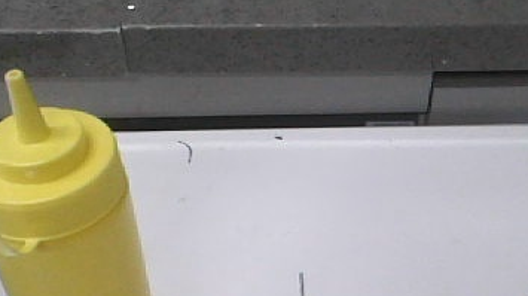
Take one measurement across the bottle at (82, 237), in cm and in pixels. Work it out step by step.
Real span ≈ 5.9 cm
Opposite edges: (2, 280), (132, 212)
Span in the image = √((132 - 2)² + (280 - 212)²) = 147 px
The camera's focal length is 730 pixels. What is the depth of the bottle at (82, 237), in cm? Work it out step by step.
Depth = focal length × real span / span in the image = 730 × 5.9 / 147 = 29.3 cm
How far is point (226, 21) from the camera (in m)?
0.511
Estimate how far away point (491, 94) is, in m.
0.561
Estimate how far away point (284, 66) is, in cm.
52.5
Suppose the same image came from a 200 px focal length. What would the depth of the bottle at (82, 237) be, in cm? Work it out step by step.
Depth = focal length × real span / span in the image = 200 × 5.9 / 147 = 8.0 cm
